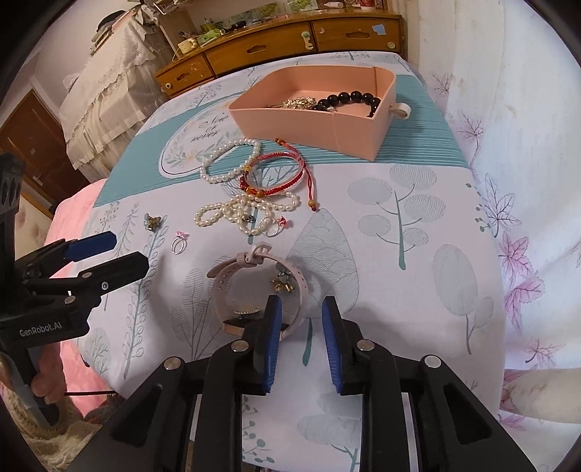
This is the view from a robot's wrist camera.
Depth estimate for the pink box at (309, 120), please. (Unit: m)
0.183 m

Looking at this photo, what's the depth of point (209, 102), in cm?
35.5 cm

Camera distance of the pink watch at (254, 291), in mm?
166 mm

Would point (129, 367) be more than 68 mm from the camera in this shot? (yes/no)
yes

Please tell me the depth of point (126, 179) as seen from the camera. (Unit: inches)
12.7 in

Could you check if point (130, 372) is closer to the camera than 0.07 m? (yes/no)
no

